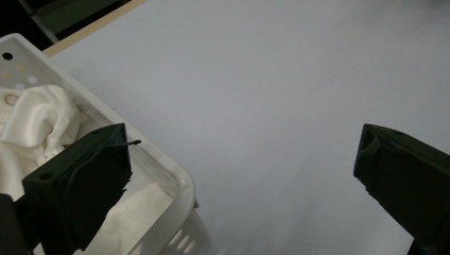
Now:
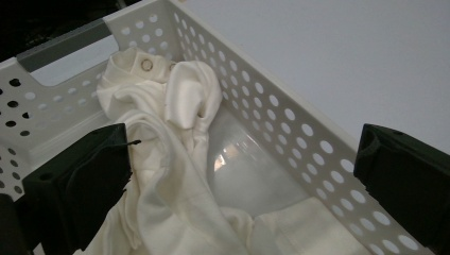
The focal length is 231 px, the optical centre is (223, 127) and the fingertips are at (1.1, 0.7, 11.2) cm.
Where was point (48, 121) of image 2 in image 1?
out of view
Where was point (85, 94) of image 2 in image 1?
out of view
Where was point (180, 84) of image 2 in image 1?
[32, 109]
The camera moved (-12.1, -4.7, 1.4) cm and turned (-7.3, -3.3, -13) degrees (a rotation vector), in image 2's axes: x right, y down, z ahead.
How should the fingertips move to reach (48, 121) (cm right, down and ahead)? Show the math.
Same point in image 1: out of view, so can't triangulate
Depth ≈ 22.9 cm
Right of the camera ≈ -17.7 cm
Down from the camera ≈ -0.6 cm
From the fingertips = (right, down, depth) − fingertips = (-17.7, -0.6, 22.9) − (1.1, 0.7, 11.2) = (-18.8, -1.3, 11.7) cm
Between the fingers? no
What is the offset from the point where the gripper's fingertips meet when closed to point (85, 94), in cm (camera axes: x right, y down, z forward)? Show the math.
Same point in image 1: out of view, so can't triangulate
Depth ≈ 23.4 cm
Right of the camera ≈ -14.2 cm
Down from the camera ≈ -3.4 cm
From the fingertips = (right, down, depth) − fingertips = (-14.2, -3.4, 23.4) − (1.1, 0.7, 11.2) = (-15.3, -4.1, 12.2) cm
Between the fingers? no
